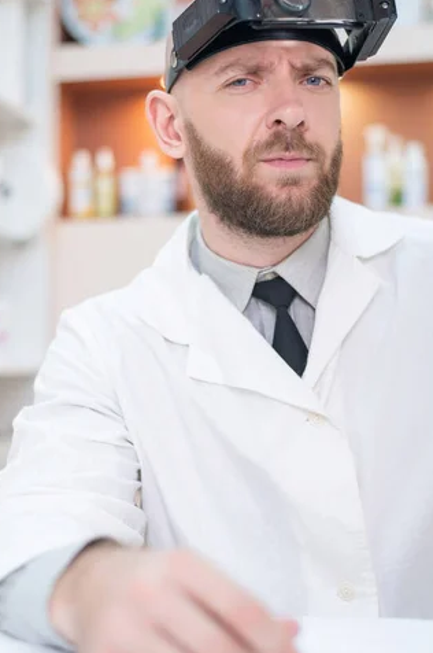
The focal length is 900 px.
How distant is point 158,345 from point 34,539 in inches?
21.5

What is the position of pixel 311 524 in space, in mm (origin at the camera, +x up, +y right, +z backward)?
(-280, 135, -1274)

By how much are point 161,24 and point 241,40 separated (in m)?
2.44

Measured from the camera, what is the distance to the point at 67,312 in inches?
58.3

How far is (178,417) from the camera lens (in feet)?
4.50

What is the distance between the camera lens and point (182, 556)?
2.06ft

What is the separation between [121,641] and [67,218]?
3175 millimetres

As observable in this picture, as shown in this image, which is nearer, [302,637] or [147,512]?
[302,637]

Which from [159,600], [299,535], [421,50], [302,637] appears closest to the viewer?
[159,600]

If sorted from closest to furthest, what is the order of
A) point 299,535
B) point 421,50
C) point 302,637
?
point 302,637, point 299,535, point 421,50

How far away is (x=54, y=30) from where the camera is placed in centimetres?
363

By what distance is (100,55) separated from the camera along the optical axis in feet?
11.6

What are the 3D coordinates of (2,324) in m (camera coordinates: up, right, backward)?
(0.01, -0.77, -3.24)

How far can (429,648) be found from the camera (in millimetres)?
717

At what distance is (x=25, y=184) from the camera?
11.2 ft

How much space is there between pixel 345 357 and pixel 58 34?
275 centimetres

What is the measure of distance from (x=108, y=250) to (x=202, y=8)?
2.36m

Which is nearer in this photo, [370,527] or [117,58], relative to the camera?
[370,527]

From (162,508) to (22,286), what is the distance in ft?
7.61

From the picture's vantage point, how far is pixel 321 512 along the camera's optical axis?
4.15 ft

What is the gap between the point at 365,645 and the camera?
73 centimetres

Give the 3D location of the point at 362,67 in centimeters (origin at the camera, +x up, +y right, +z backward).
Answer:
(98, 55, -345)

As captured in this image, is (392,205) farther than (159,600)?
Yes
